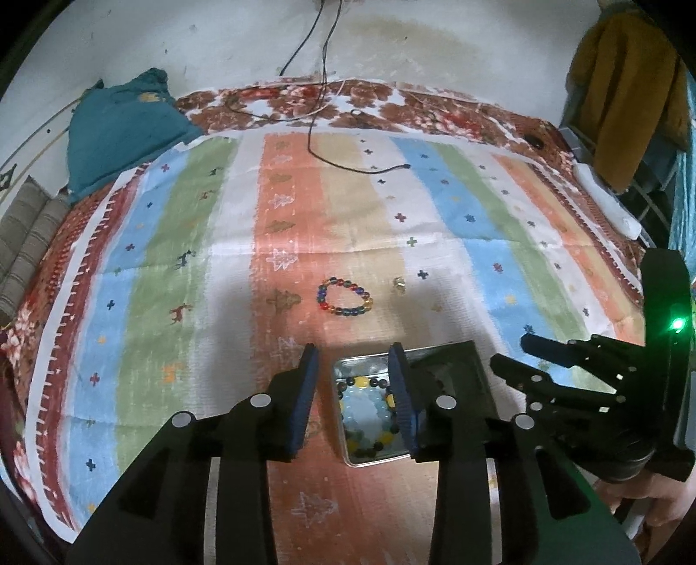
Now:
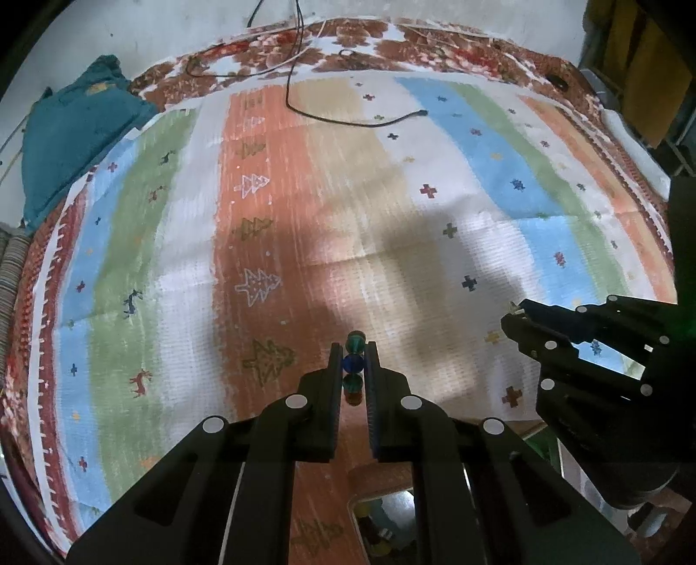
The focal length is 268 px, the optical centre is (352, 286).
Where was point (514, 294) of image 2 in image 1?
[455, 284]
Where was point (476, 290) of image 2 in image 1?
[427, 279]
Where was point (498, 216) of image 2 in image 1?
[448, 235]
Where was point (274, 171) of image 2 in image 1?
[297, 194]
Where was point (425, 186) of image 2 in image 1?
[399, 214]
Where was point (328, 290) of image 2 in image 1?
[327, 268]
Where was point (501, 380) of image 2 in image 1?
[442, 334]
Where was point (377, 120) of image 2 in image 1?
[372, 169]
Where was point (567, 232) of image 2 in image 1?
[507, 251]
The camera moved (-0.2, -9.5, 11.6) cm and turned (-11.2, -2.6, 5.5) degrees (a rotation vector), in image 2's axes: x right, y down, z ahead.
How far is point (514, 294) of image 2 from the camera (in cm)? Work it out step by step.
In image 1: (455, 284)
Lens distortion: too large to triangulate
Depth ≈ 23.0 cm
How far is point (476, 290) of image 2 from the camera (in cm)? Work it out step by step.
In image 1: (427, 279)
Lens distortion: too large to triangulate
Depth ≈ 23.2 cm
